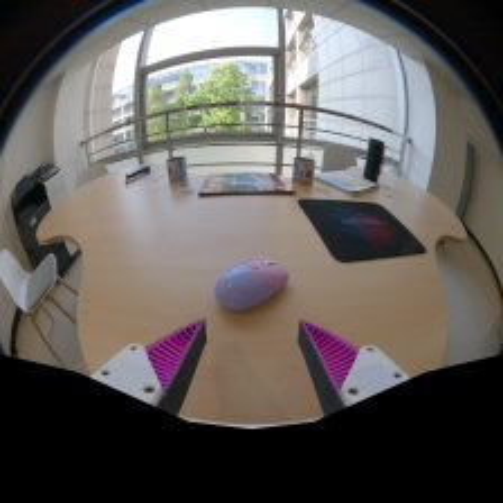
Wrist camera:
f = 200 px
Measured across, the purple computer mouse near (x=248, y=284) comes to 55 millimeters.
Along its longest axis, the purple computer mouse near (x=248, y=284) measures 84 millimeters.
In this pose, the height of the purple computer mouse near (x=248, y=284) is 38 millimeters.
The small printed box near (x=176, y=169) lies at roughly 604 millimeters from the camera.
